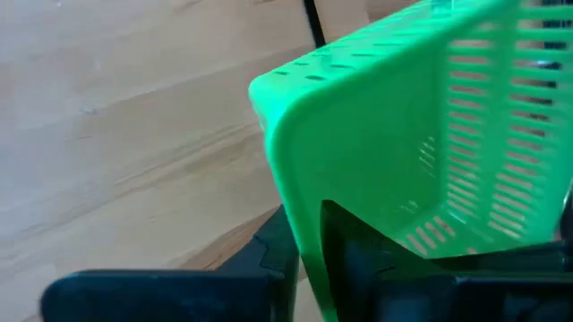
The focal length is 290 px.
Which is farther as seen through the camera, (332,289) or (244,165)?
(244,165)

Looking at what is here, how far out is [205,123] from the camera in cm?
25.0

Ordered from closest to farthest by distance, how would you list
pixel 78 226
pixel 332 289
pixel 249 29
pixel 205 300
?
1. pixel 205 300
2. pixel 332 289
3. pixel 78 226
4. pixel 249 29

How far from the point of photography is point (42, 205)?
0.678 feet

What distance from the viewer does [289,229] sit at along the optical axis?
3.12 inches

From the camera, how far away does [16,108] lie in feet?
0.639

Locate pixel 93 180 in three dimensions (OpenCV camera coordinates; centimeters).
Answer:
(-14.8, 1.3, 21.9)

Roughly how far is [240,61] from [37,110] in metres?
0.154

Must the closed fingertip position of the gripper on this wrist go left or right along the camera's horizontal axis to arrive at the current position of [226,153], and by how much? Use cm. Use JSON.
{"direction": "left", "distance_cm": 6.6}

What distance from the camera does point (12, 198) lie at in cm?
19.9

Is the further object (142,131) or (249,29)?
(249,29)

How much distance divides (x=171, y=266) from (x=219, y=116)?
5.39 inches

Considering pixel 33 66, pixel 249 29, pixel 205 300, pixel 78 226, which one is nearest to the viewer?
pixel 205 300

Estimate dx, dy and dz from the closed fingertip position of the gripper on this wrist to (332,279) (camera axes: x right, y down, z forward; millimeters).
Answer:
(4, 17, -20)

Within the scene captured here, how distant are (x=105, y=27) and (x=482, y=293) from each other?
0.865 ft

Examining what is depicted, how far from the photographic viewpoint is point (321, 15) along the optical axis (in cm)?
28.7

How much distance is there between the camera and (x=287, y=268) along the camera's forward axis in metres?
0.061

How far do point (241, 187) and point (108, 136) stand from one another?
115 mm

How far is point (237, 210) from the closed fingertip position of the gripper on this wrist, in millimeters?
174

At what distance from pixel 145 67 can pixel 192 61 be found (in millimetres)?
37

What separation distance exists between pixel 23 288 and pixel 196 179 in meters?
0.142

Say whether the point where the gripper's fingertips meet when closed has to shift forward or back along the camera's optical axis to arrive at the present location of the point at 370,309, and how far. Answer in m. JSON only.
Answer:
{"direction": "back", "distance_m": 0.047}

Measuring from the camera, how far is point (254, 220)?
0.919 feet

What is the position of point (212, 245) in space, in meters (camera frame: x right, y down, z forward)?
(-0.069, 0.075, 0.265)

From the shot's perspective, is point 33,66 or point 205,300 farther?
point 33,66

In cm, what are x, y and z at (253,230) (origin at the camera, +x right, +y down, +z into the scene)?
(-3.4, 6.5, 28.1)

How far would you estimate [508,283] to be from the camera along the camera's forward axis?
3.5 centimetres
